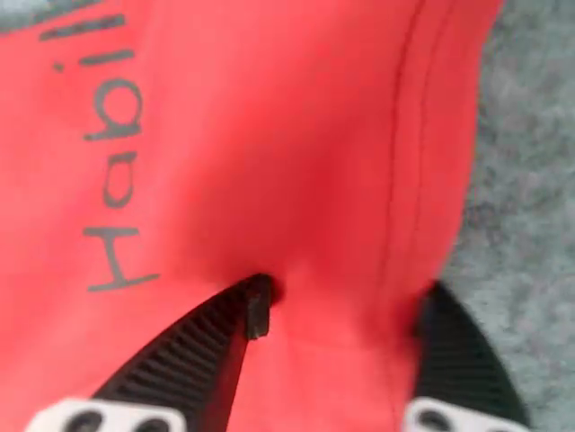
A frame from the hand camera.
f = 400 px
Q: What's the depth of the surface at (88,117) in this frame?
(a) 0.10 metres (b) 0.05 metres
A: (a) 0.10 metres
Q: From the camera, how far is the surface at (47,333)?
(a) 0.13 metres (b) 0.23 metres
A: (a) 0.13 metres
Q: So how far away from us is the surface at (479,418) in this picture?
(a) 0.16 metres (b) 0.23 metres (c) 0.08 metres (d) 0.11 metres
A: (c) 0.08 metres
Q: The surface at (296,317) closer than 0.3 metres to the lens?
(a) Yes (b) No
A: (a) Yes
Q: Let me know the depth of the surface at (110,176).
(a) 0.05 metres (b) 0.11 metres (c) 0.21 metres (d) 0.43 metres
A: (b) 0.11 metres
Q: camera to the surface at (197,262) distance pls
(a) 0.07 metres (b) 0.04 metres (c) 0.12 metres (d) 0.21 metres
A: (c) 0.12 metres
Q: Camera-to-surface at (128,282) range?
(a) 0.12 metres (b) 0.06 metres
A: (a) 0.12 metres
